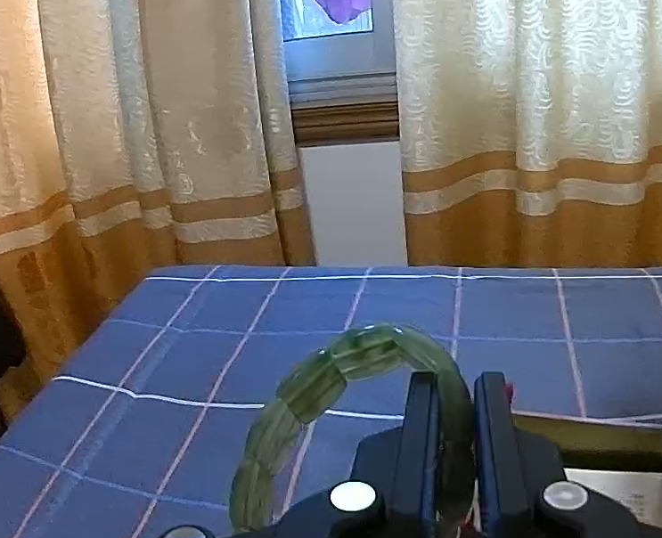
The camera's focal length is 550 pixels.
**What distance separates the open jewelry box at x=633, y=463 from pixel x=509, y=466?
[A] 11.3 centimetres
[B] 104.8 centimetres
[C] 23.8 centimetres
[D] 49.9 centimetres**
C

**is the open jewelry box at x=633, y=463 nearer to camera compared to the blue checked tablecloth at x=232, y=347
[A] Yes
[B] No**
A

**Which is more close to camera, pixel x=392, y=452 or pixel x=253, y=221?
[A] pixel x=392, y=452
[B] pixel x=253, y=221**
A

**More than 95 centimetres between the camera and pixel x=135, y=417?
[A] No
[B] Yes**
A

